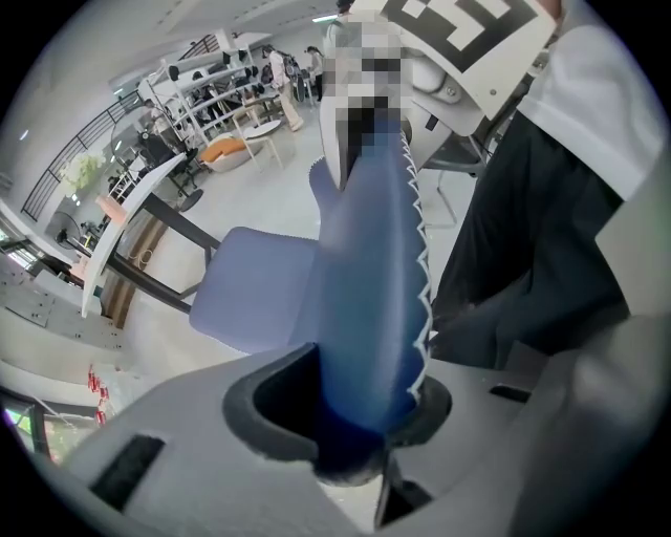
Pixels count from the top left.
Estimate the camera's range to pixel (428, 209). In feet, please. 3.5
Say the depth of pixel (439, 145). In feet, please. 0.3
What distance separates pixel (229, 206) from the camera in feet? 4.6
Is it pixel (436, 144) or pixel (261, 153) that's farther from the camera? pixel (261, 153)
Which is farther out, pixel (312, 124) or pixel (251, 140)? pixel (312, 124)
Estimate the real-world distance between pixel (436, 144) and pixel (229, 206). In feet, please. 6.0
